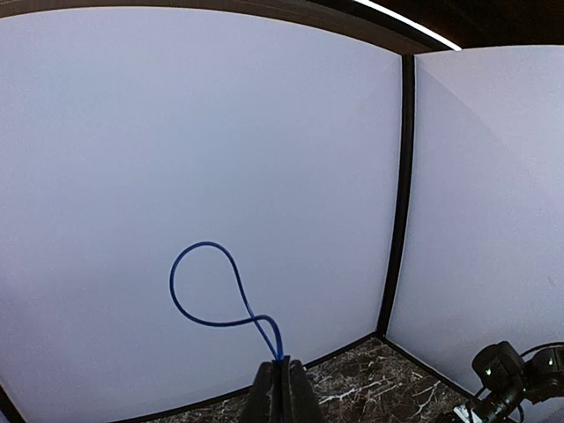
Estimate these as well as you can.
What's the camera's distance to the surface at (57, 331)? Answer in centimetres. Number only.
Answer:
48.9
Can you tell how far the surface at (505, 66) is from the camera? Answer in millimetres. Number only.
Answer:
528
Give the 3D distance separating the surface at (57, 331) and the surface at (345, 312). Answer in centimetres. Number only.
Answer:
80.1
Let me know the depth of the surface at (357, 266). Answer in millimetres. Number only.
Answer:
876
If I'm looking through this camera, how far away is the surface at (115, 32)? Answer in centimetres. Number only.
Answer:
42.1
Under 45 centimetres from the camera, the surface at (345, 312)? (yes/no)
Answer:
no
